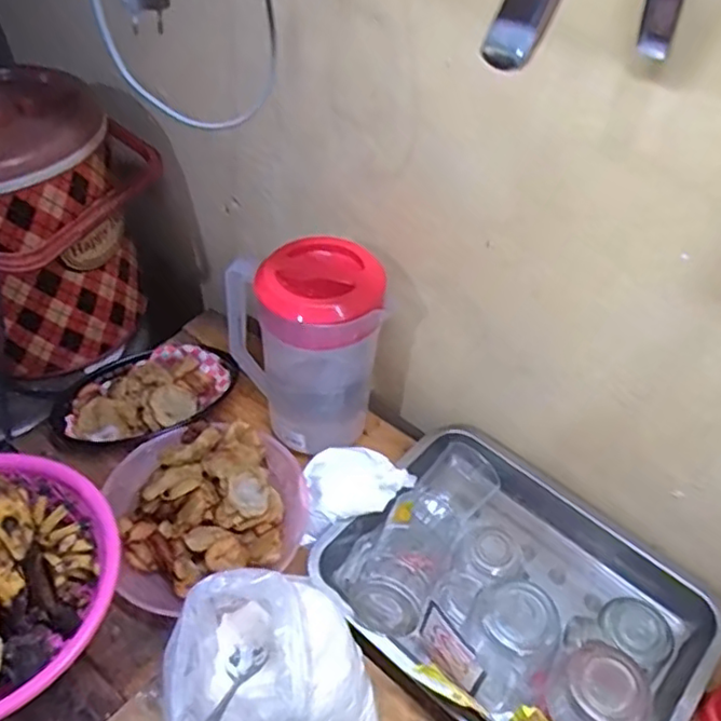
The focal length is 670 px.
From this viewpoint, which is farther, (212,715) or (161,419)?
(161,419)

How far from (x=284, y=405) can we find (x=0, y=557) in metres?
0.314

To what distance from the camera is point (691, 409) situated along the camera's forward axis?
569 millimetres

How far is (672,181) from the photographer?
480mm

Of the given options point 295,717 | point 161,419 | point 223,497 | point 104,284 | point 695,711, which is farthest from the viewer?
point 104,284

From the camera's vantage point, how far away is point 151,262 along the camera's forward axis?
3.591 ft

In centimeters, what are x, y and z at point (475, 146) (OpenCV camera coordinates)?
(10.2, -19.1, 59.5)

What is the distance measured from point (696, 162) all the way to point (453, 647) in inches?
16.78

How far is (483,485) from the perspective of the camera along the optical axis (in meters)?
0.718

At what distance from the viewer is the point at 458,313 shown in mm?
712

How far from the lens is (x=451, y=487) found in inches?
28.17

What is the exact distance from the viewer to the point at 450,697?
551 mm

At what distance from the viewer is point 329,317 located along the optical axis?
2.115 ft

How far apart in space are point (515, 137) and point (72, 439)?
564 millimetres

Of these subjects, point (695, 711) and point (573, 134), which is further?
point (695, 711)

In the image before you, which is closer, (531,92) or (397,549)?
(531,92)

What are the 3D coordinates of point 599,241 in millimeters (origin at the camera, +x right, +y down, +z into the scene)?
(198, -99, 555)

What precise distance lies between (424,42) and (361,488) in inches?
16.67

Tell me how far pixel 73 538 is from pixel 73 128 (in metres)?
0.478

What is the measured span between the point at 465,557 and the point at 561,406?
0.561 ft

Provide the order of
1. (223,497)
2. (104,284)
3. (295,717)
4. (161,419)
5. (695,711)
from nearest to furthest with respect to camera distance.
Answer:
(295,717) < (695,711) < (223,497) < (161,419) < (104,284)

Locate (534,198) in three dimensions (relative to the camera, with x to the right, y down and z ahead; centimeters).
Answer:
(15.2, -14.1, 58.3)

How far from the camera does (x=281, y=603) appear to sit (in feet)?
1.714
